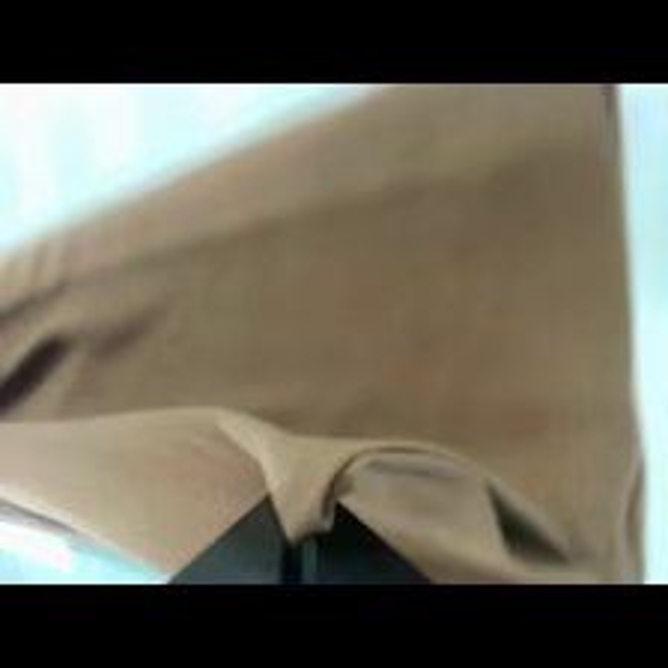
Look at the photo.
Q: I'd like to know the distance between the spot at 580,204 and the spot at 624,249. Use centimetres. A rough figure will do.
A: Around 2 cm.
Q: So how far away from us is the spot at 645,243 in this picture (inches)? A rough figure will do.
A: 7 in.
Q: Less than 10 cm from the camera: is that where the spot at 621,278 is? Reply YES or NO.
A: NO
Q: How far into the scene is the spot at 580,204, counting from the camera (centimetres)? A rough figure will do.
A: I'd estimate 19 cm.
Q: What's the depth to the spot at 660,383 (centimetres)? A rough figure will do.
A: The camera is 19 cm from the spot at 660,383.
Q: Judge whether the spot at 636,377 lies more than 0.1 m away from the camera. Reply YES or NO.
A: YES
